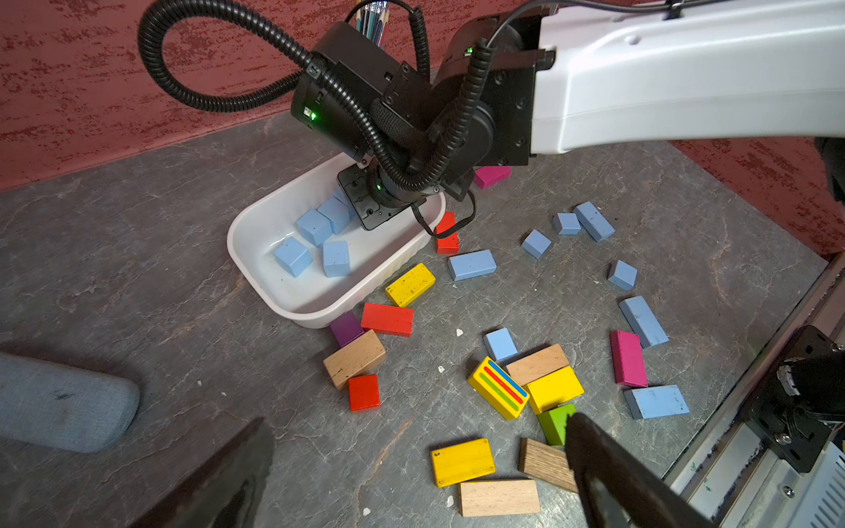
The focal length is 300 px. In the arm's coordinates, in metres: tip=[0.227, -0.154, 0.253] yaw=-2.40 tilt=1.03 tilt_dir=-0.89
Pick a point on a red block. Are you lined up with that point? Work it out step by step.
Red block: at (388, 320)
Spot straight below the gripper: (396, 450)
Error right in the picture: about -0.015 m
Error up in the picture: about 0.125 m
Picture right, in the arm's axes = (cos(yaw), sin(yaw)) = (cos(-2.40), sin(-2.40)) = (-0.737, -0.675)
Picture up, in the arm's axes = (-sin(yaw), cos(yaw)) = (0.675, -0.737)
Move = error right * picture right + error up * picture up = -0.015 * (-0.737, -0.675) + 0.125 * (0.675, -0.737) = (0.095, -0.082) m
New position = tip + move = (0.227, -0.154) + (0.095, -0.082) = (0.322, -0.236) m
Length of the move = sqrt(0.095^2 + (-0.082)^2) = 0.125 m
Lined up (within 0.02 m)? 0.125 >= 0.02, so no
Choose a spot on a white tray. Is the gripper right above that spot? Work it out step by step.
White tray: at (312, 298)
Spot straight below the gripper: (396, 450)
Error right in the picture: about -0.110 m
Error up in the picture: about 0.152 m
Picture right, in the arm's axes = (cos(yaw), sin(yaw)) = (cos(-2.40), sin(-2.40)) = (-0.737, -0.675)
Picture up, in the arm's axes = (-sin(yaw), cos(yaw)) = (0.675, -0.737)
Move = error right * picture right + error up * picture up = -0.110 * (-0.737, -0.675) + 0.152 * (0.675, -0.737) = (0.184, -0.038) m
New position = tip + move = (0.227, -0.154) + (0.184, -0.038) = (0.411, -0.192) m
Length of the move = sqrt(0.184^2 + (-0.038)^2) = 0.188 m
Lined up (within 0.02 m)? 0.188 >= 0.02, so no
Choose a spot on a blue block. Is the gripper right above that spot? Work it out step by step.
Blue block: at (638, 314)
Spot straight below the gripper: (396, 450)
Error right in the picture: about 0.309 m
Error up in the picture: about 0.142 m
Picture right, in the arm's axes = (cos(yaw), sin(yaw)) = (cos(-2.40), sin(-2.40)) = (-0.737, -0.675)
Picture up, in the arm's axes = (-sin(yaw), cos(yaw)) = (0.675, -0.737)
Move = error right * picture right + error up * picture up = 0.309 * (-0.737, -0.675) + 0.142 * (0.675, -0.737) = (-0.132, -0.313) m
New position = tip + move = (0.227, -0.154) + (-0.132, -0.313) = (0.095, -0.467) m
Length of the move = sqrt((-0.132)^2 + (-0.313)^2) = 0.340 m
Lined up (within 0.02 m)? 0.340 >= 0.02, so no
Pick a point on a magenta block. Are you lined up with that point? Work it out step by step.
Magenta block: at (629, 365)
Spot straight below the gripper: (396, 450)
Error right in the picture: about 0.273 m
Error up in the picture: about 0.079 m
Picture right, in the arm's axes = (cos(yaw), sin(yaw)) = (cos(-2.40), sin(-2.40)) = (-0.737, -0.675)
Picture up, in the arm's axes = (-sin(yaw), cos(yaw)) = (0.675, -0.737)
Move = error right * picture right + error up * picture up = 0.273 * (-0.737, -0.675) + 0.079 * (0.675, -0.737) = (-0.148, -0.242) m
New position = tip + move = (0.227, -0.154) + (-0.148, -0.242) = (0.079, -0.396) m
Length of the move = sqrt((-0.148)^2 + (-0.242)^2) = 0.284 m
Lined up (within 0.02 m)? 0.284 >= 0.02, so no
